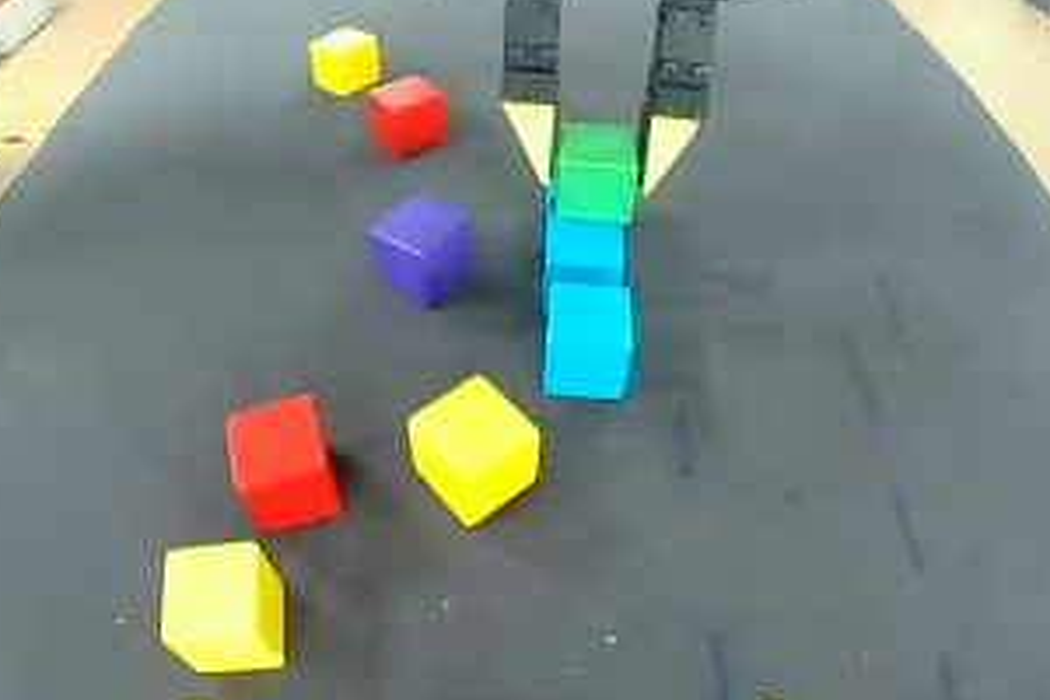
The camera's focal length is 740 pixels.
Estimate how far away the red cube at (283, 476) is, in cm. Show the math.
Physical size ≈ 4.2 cm
Opposite edges: (263, 403), (297, 525)
Size in the image = √((297 − 263)² + (525 − 403)²) = 127 px
Distance from the camera = focal length × physical size / size in the image = 740 × 4.2 / 127 = 24.5 cm
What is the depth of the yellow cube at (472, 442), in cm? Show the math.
Physical size ≈ 4.0 cm
Opposite edges: (441, 398), (512, 499)
Size in the image = √((512 − 441)² + (499 − 398)²) = 123 px
Distance from the camera = focal length × physical size / size in the image = 740 × 4.0 / 123 = 24.1 cm
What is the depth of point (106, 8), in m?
2.389
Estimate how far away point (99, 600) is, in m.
0.228
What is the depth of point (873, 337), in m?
0.296
